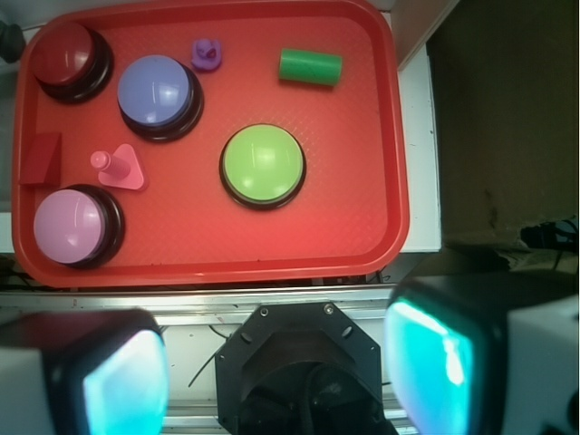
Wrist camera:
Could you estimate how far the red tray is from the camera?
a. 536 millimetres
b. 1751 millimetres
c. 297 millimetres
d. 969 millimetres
c
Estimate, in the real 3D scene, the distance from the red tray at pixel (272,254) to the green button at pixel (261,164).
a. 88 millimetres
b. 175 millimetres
a
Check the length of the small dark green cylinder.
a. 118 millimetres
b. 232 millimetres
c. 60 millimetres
c
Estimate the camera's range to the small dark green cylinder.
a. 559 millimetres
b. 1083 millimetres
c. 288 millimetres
c
